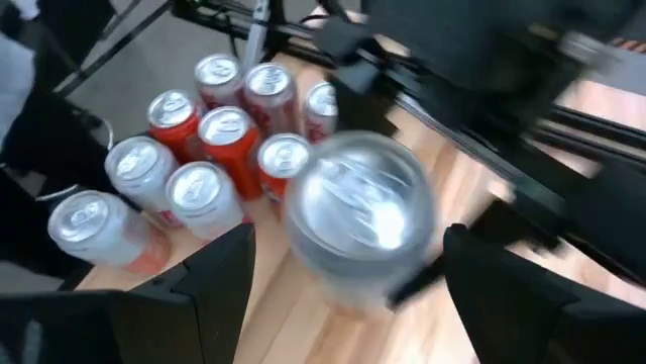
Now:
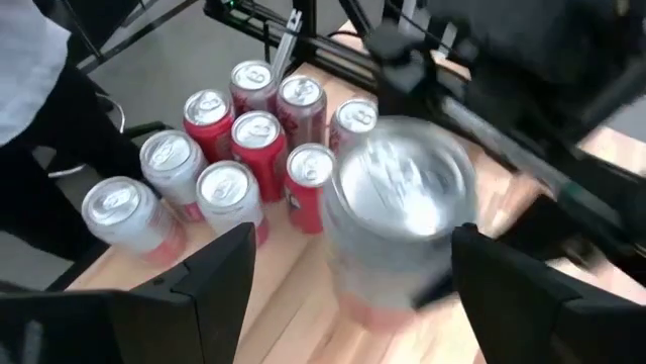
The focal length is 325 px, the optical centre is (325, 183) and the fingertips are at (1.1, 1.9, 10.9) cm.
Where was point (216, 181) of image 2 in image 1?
[186, 183]
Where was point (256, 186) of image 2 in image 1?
[230, 184]
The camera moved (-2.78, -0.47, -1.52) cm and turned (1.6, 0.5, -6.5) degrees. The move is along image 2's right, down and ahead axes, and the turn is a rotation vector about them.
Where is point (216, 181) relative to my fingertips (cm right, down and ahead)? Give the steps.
Same point in image 1: (186, 183)
Lens distortion: small
Without the rotation = (186, 183) rotated by (-1.6, -0.5, 6.5) degrees = (183, 176)
Disparity in x = 183 - 216 = -33 px
Pixels from centre = 183 - 325 = -142 px
Depth = (focal length × move right - pixels from centre × move ahead) / disparity = (325 × (-2.78) - (-142) × (-1.52)) / (-33) = (-903.5 - 215.84) / (-33) = -1119.34 / (-33) = 33.9 cm
Right of the camera = (x - centre x) × depth / focal length = (216 - 325) × 33.9 / 325 = -11.4 cm
Down from the camera = (y - centre y) × depth / focal length = (181 - 183) × 33.9 / 325 = -0.2 cm
From the fingertips = (right, down, depth) - fingertips = (-11.4, -0.2, 33.9) - (1.1, 1.9, 10.9) = (-12.5, -2.1, 23.0) cm
Would the fingertips close on that exact spot? no
